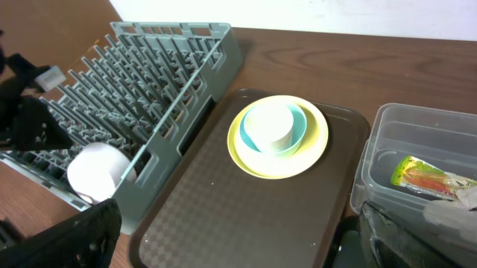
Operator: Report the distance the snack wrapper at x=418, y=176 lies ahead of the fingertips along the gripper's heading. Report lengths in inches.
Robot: About 8.2 inches.
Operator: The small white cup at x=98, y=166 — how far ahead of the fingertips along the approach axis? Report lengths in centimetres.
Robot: Something like 27.5 centimetres.
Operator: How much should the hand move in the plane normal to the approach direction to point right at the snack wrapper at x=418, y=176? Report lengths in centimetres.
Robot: To center the snack wrapper at x=418, y=176 on the tool axis, the gripper moves 25.2 centimetres to the right and 12.2 centimetres down.
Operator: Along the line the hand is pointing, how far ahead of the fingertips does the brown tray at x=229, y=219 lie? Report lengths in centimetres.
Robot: Roughly 23.0 centimetres.
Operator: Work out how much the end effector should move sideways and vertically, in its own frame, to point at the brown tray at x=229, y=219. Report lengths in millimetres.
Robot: The sideways and vertical offset from the gripper's axis to the brown tray at x=229, y=219 is 13 millimetres to the left and 223 millimetres down.
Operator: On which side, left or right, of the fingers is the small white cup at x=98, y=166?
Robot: Left.
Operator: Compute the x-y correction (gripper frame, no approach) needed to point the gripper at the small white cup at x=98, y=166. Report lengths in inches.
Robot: It's 9.3 inches to the left and 5.9 inches down in the gripper's frame.
